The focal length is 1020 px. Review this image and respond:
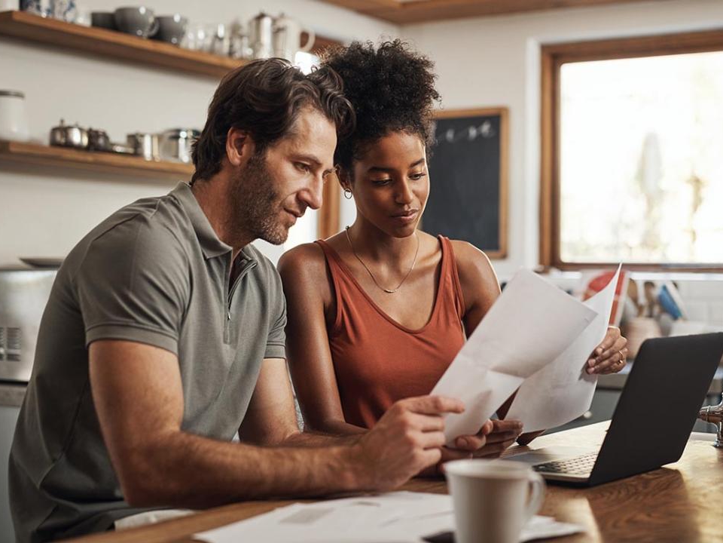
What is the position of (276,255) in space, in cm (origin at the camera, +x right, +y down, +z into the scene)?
(-38, -7, 461)

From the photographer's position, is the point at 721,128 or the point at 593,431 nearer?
the point at 593,431

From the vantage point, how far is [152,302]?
1.42 meters

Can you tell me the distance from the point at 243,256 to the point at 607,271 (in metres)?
3.21

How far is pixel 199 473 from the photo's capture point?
1.32 meters

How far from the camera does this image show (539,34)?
523cm

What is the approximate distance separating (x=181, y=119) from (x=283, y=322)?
8.69 ft

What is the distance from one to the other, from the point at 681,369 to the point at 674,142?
12.2 feet

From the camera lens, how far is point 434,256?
210 centimetres

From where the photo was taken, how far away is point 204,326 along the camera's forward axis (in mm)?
1584

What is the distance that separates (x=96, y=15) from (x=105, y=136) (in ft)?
1.53

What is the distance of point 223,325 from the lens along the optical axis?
64.5 inches

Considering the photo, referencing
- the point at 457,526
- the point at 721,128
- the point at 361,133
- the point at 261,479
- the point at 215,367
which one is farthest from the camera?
the point at 721,128

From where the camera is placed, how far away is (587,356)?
5.46 feet

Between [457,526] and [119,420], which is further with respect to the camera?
[119,420]

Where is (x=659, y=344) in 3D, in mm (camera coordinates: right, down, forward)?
(430, 105, 1469)

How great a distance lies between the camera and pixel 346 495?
52.3 inches

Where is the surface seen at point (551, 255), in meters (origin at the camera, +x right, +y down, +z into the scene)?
(1.00, -0.09, 5.36)

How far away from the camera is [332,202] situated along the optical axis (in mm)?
5285

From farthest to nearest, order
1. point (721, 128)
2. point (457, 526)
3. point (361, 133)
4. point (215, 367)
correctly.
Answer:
point (721, 128) → point (361, 133) → point (215, 367) → point (457, 526)

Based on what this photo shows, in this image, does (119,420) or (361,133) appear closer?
(119,420)

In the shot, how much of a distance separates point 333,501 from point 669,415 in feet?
2.03

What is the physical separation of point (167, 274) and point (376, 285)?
0.63 m
